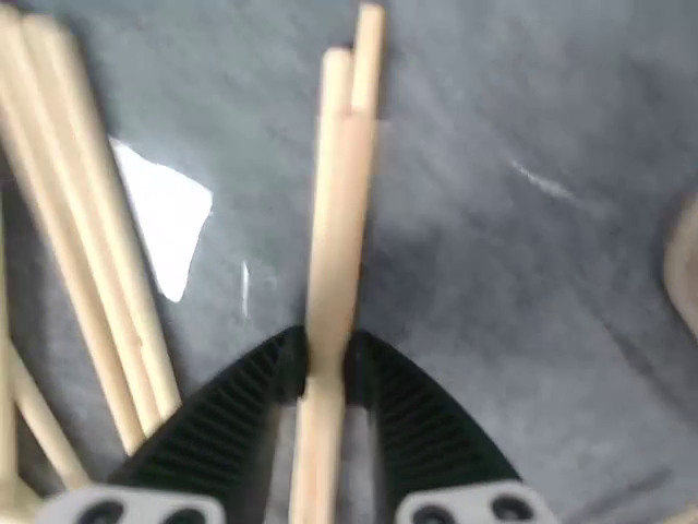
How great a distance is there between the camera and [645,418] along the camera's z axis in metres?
0.130

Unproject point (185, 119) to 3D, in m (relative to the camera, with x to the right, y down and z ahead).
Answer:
(-0.036, -0.029, 0.102)

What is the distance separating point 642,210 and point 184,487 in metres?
0.106

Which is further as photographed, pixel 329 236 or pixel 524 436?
pixel 524 436

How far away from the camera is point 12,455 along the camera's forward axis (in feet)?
0.426

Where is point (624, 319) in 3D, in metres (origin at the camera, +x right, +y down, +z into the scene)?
(0.064, 0.014, 0.119)

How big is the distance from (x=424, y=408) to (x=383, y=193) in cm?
4.6

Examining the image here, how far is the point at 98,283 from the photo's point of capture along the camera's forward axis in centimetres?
11.3

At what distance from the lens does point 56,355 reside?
12.2 cm

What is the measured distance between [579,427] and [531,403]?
16 mm

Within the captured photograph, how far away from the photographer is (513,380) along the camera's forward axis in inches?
4.94

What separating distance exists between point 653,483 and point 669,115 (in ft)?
0.331

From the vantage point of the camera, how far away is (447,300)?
117mm

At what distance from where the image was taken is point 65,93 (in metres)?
0.095

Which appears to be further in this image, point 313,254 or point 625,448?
point 625,448

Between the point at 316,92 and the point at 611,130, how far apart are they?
6.1cm

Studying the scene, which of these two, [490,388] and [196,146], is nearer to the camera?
[196,146]

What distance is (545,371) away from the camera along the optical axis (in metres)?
0.125

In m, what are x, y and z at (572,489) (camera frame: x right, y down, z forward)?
(0.060, 0.064, 0.139)

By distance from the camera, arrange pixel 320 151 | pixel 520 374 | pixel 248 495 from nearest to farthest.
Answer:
pixel 248 495
pixel 320 151
pixel 520 374

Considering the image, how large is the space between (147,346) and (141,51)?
0.064 m

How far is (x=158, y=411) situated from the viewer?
121 millimetres

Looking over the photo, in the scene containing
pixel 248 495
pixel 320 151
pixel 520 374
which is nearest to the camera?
pixel 248 495
